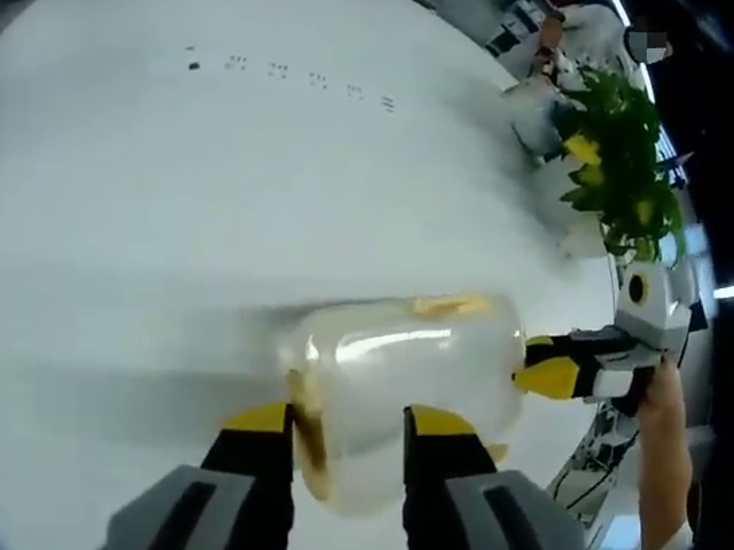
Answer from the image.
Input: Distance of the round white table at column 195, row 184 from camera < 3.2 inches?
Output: No
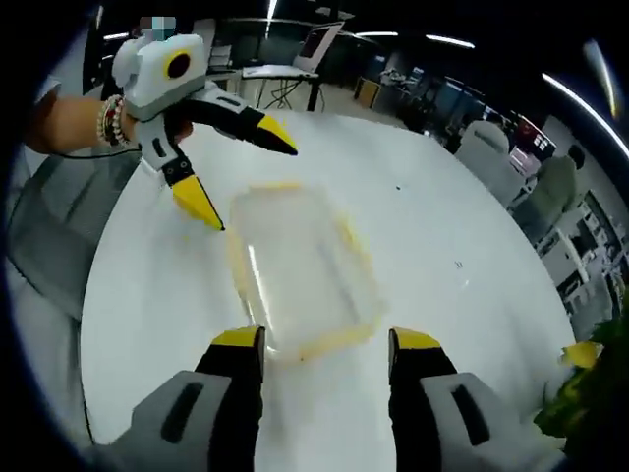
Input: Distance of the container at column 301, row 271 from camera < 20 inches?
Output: Yes
